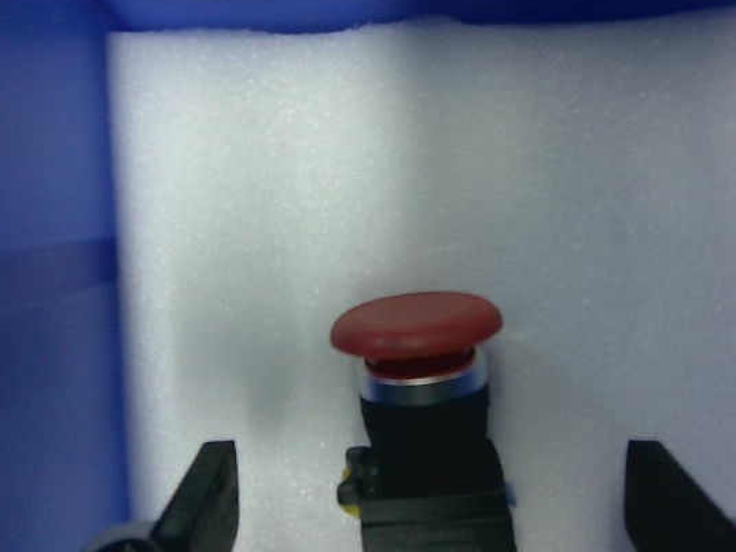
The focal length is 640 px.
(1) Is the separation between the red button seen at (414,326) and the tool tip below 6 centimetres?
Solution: Yes.
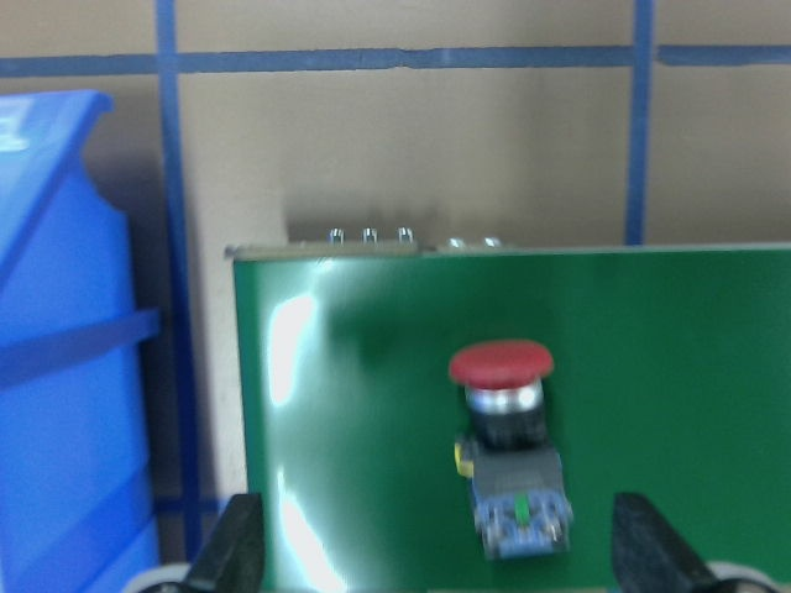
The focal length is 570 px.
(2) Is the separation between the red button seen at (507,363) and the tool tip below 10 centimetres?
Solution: Yes.
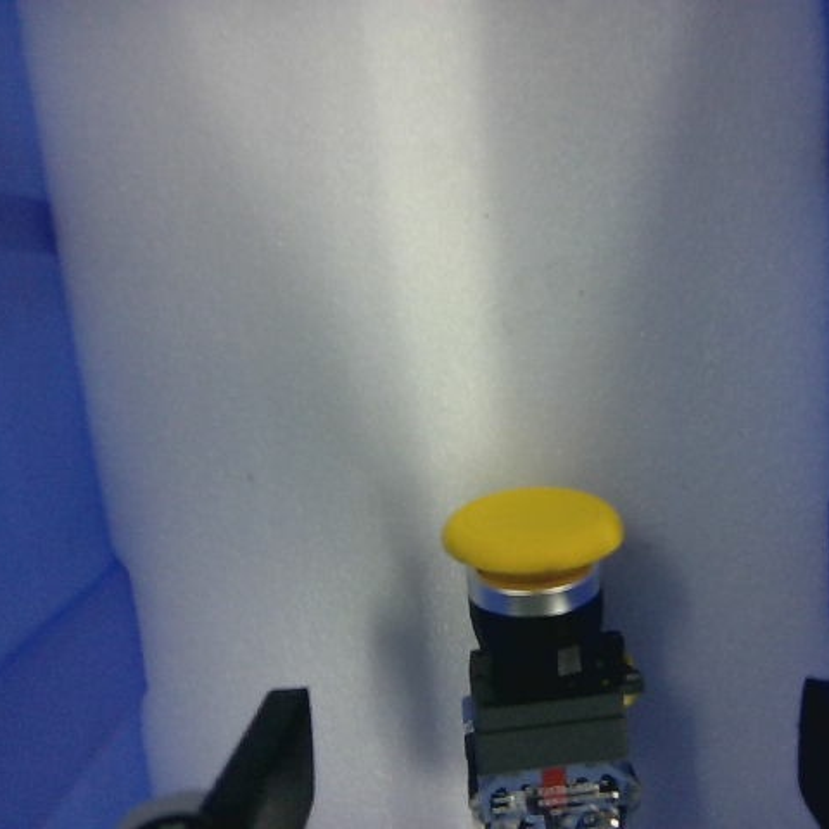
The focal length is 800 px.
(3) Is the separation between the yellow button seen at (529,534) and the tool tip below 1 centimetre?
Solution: No.
